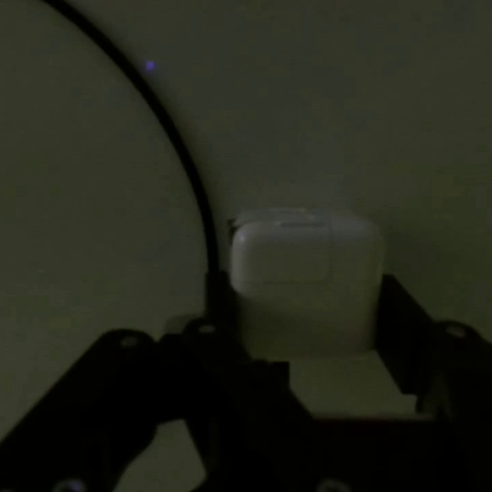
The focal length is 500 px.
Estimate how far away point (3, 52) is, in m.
0.161
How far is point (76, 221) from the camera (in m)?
0.181
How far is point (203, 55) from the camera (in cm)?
16.3
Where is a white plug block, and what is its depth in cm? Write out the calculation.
Location: (305, 251)
Endpoints: (231, 283), (379, 283)
Apparent size = 379 - 231 = 148 px
True size: about 4.4 cm
Distance from the camera = focal length * true size / apparent size = 500 * 4.4 / 148 = 14.9 cm
